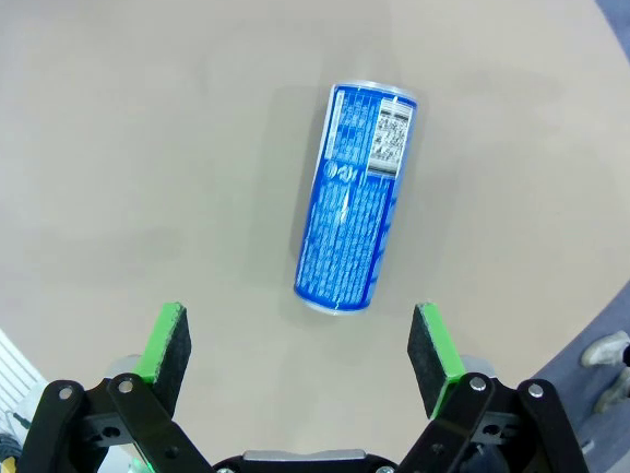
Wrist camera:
> How wide must the gripper open to fit around the blue can (millimeters)? Number only.
50
> need distance the table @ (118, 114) to the blue can @ (355, 211)
I need it in millimeters. Number only.
180
> Sanity check: how long is the blue can really (millimeters)? Number only.
135
> How far does the table lie from the point of view of this shot (millimeters)? Number only.
255
